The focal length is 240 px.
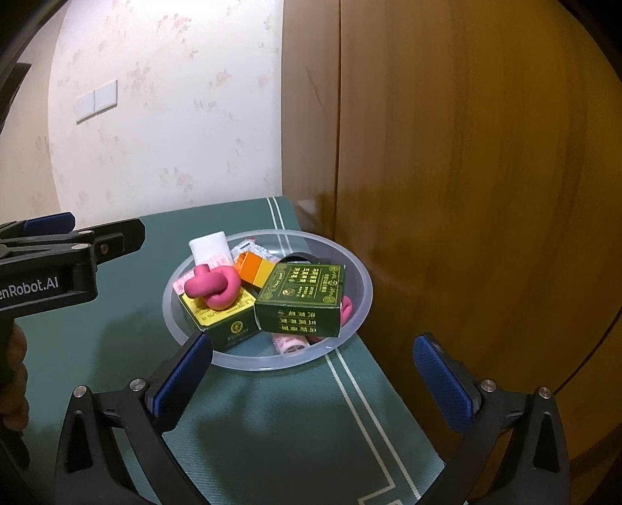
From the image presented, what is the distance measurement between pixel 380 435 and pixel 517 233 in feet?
0.568

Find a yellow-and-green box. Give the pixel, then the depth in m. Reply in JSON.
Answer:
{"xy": [221, 314], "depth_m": 0.199}

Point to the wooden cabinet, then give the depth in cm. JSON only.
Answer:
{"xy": [485, 194], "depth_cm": 10.8}

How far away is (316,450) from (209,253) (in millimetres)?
228

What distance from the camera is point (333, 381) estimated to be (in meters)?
0.195

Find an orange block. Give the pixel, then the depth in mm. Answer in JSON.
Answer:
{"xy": [254, 272], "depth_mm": 243}

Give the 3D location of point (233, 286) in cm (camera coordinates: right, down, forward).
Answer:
(-7.2, 2.2, 21.1)

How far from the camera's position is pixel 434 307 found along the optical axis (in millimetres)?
171

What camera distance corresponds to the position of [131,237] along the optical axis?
11.1 centimetres

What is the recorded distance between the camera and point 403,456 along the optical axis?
13.1 cm

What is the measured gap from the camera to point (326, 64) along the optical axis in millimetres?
252

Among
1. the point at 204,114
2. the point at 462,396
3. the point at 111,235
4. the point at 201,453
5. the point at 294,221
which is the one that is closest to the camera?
the point at 462,396

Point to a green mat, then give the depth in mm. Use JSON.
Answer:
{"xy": [271, 427], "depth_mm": 159}

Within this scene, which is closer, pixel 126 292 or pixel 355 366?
pixel 355 366

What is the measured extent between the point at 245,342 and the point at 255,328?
17 millimetres

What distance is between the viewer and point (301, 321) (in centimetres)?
18.0

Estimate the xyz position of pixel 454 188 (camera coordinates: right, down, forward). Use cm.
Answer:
(9.3, -4.8, 13.1)

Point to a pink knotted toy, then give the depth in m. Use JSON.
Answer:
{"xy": [212, 288], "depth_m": 0.193}

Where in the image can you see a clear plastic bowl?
[366, 295]

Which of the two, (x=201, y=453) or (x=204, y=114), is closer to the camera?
(x=201, y=453)

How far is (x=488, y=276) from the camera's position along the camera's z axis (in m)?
0.117

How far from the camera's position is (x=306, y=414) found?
169mm

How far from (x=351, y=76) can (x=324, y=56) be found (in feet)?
0.350
